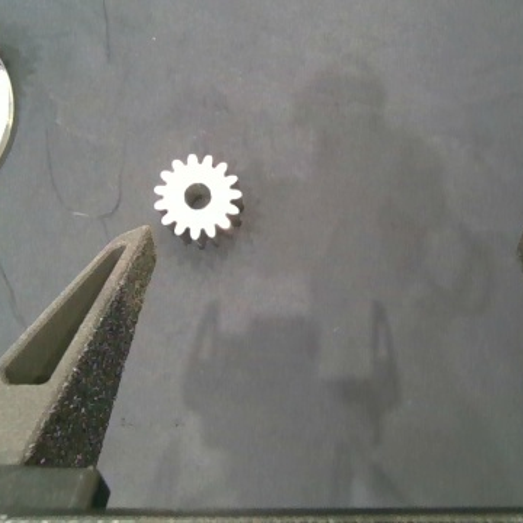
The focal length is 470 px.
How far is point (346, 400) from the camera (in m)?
0.293
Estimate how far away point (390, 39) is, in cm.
32.1
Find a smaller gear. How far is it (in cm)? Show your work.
Pixel: (201, 205)
Edge pixels: (171, 170), (230, 230)
Size in pixels = sqrt((230 - 171)^2 + (230 - 170)^2) = 84 px
Actual size ≈ 4.9 cm
Distance from the camera = focal length * actual size / size in pixels = 470 * 4.9 / 84 = 27.4 cm
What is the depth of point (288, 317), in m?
0.297
